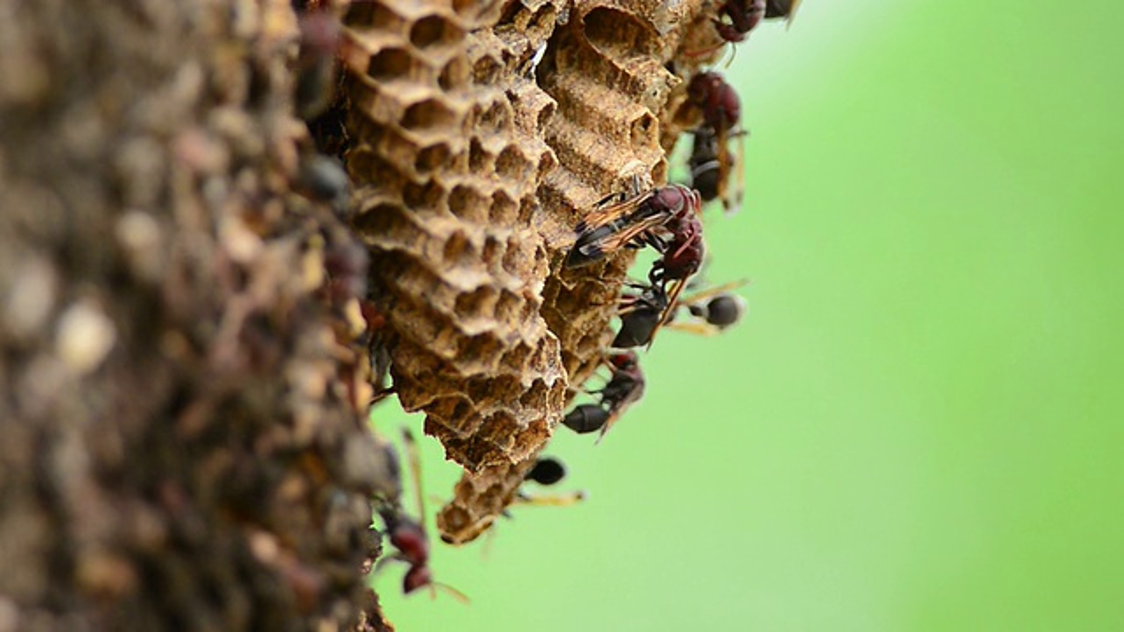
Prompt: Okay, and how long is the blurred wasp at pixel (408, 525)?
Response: roughly 0.4 in

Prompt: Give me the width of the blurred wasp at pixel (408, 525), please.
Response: roughly 0.1 in

